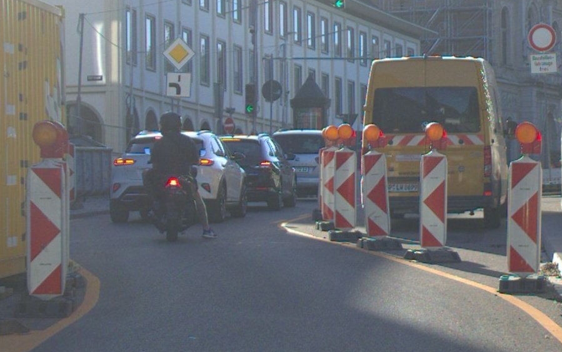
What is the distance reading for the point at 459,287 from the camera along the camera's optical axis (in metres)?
20.3

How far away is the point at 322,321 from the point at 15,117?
350 cm

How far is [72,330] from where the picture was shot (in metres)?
16.0

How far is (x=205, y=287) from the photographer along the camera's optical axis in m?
20.1

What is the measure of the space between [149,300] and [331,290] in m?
2.08

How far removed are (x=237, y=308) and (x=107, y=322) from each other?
164 cm

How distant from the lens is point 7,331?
1536 centimetres

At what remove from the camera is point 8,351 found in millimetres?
14543

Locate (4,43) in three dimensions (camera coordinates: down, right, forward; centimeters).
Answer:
(-111, -232, 1804)

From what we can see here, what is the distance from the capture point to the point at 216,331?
16.1 metres

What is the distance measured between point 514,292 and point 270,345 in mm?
5151

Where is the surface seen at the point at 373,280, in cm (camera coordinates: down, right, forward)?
(102, 91, 2107)

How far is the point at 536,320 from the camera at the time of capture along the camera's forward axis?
55.5ft

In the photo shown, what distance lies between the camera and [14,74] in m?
18.5

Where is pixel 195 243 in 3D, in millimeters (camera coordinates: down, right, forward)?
(865, -1102, 27752)

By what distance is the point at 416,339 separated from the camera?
1554cm
